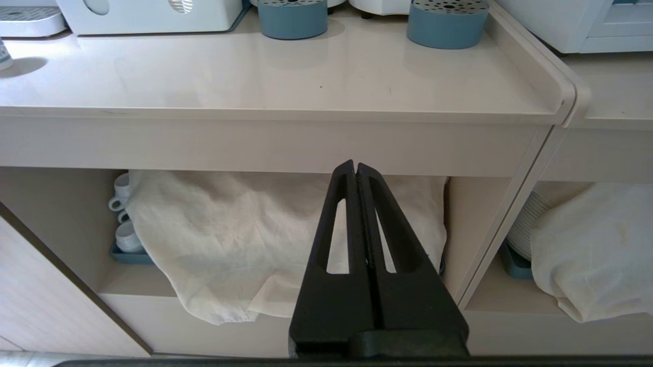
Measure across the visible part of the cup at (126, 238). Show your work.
Real span ≈ 7.4 cm
Endpoints: (120, 224), (133, 253)
Span in pixels = √((133 − 120)² + (253 − 224)²) = 32 px
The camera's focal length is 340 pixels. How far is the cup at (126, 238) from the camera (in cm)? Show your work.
Distance from the camera = focal length × real span / span in pixels = 340 × 7.4 / 32 = 78.6 cm
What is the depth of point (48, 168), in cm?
63.6
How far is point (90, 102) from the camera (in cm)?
41.3
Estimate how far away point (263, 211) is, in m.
0.683
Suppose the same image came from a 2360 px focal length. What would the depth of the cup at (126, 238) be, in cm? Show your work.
Distance from the camera = focal length × real span / span in pixels = 2360 × 7.4 / 32 = 545.8 cm
